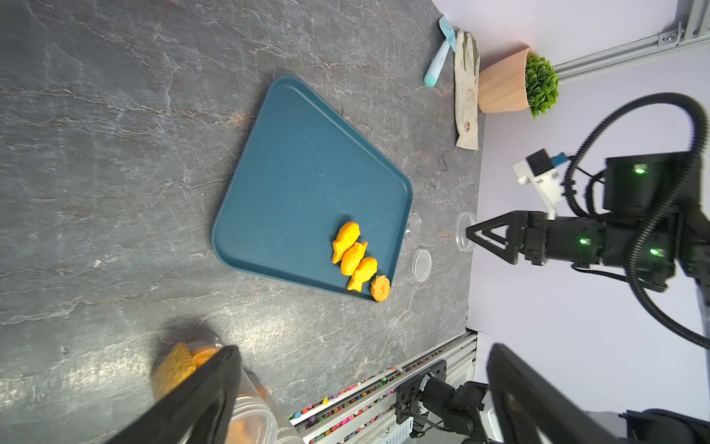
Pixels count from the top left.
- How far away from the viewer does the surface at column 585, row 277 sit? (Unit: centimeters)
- 60.8 cm
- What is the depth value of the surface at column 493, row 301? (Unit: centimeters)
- 75.1 cm
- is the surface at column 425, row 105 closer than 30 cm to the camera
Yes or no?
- no
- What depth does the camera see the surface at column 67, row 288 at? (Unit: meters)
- 0.188 m
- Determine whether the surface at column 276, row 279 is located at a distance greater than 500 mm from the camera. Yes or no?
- no
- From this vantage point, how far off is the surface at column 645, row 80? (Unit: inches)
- 21.9 in
